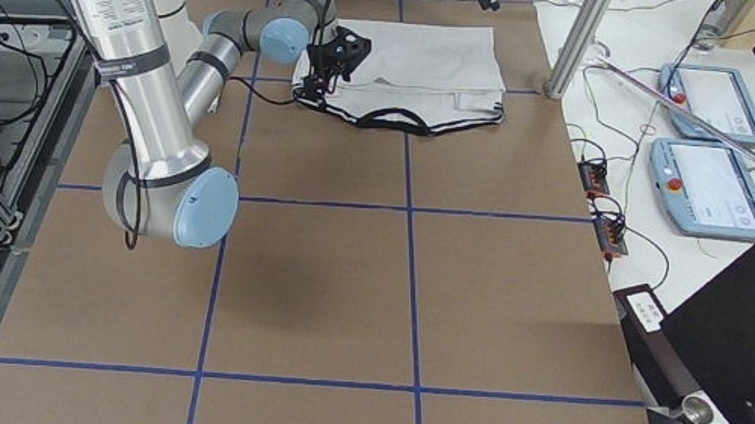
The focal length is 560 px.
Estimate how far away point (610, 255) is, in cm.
127.2
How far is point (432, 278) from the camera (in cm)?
113.6
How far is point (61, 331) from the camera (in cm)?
106.7
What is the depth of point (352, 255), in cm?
116.5
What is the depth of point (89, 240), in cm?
118.8
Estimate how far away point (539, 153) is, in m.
1.334
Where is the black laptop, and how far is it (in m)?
(733, 335), 0.867 m
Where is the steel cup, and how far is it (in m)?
(698, 408), 1.055 m
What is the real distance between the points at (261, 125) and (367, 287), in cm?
50.6
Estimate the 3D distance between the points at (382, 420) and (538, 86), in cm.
96.7
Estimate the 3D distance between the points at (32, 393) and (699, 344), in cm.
116.4
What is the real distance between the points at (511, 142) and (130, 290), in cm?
93.9
